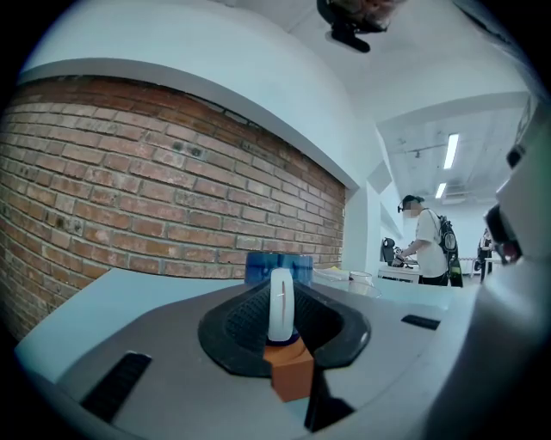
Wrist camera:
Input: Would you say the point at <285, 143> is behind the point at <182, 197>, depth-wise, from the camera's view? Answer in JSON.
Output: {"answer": true}
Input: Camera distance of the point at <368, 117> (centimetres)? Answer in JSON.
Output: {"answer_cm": 95.1}
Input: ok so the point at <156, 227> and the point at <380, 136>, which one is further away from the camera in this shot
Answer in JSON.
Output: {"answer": "point at <380, 136>"}
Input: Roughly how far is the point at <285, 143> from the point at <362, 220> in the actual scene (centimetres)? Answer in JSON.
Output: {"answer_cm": 75.8}
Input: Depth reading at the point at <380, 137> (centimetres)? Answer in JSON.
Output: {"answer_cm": 98.7}
